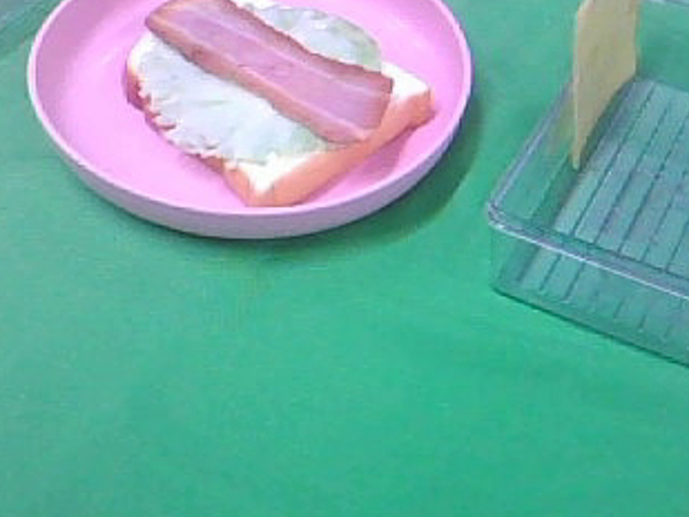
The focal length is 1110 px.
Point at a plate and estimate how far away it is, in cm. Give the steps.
Location: (108, 143)
Endpoints: (30, 86), (469, 86)
Size in pixels = 469 − 30 = 439 px
True size ≈ 20.1 cm
Distance from the camera = focal length × true size / size in pixels = 1110 × 20.1 / 439 = 50.8 cm
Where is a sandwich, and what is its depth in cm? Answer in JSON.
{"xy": [282, 94], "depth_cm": 50.0}
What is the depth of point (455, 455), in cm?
41.6
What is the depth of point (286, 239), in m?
0.485
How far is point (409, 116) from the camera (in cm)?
52.3
